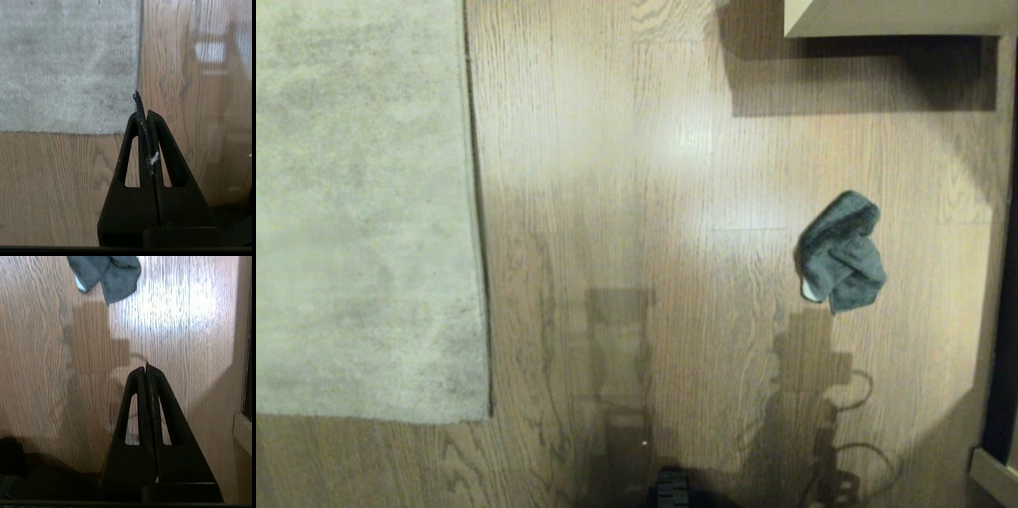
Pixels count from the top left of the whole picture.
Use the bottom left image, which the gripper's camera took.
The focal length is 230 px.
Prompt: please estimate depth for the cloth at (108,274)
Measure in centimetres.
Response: approximately 44.1 centimetres

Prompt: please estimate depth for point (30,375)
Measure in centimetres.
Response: approximately 51.2 centimetres

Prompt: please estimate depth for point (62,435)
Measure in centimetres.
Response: approximately 55.8 centimetres

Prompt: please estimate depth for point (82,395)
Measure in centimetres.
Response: approximately 52.7 centimetres

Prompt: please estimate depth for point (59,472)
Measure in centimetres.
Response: approximately 58.7 centimetres

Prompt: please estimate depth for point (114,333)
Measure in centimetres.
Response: approximately 48.6 centimetres

